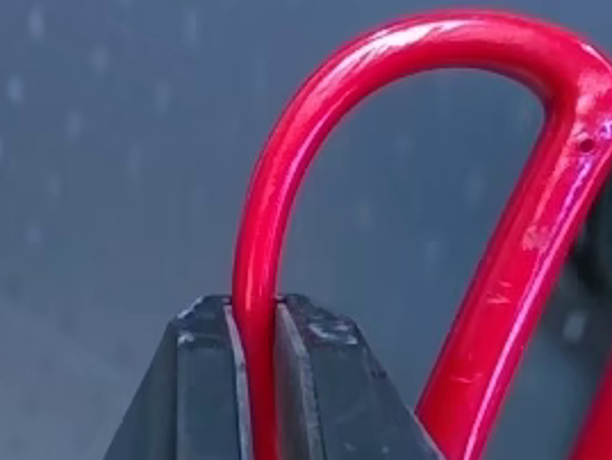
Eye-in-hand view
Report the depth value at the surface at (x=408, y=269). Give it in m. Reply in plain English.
Seen from the camera, the surface at (x=408, y=269) lies at a depth of 0.287 m.
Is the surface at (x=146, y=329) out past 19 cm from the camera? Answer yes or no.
Yes
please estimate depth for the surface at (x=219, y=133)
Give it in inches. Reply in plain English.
Relative to the camera, the surface at (x=219, y=133) sits at a depth of 11.2 in.
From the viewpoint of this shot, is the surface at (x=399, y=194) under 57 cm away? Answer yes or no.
Yes
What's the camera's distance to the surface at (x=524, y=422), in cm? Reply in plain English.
Measured from the camera, the surface at (x=524, y=422) is 29.7 cm away.
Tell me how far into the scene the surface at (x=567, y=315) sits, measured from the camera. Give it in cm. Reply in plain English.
The distance between the lens and the surface at (x=567, y=315) is 27.7 cm.
